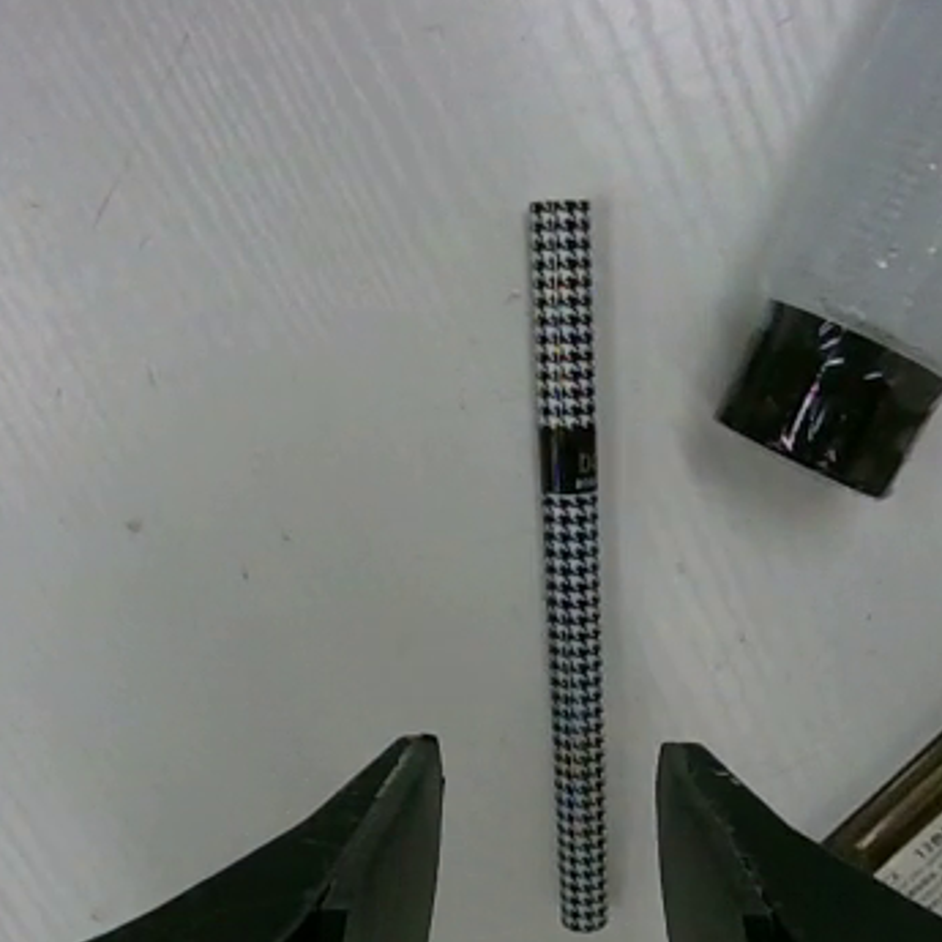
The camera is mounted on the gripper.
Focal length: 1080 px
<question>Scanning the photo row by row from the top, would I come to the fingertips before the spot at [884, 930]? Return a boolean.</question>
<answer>true</answer>
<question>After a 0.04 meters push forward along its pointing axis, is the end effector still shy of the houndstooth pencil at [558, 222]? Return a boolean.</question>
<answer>true</answer>
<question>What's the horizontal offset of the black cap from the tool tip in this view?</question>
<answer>0.039 meters to the right</answer>
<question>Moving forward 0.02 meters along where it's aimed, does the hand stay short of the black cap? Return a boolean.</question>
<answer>true</answer>
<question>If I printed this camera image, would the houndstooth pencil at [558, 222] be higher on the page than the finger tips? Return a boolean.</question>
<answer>true</answer>
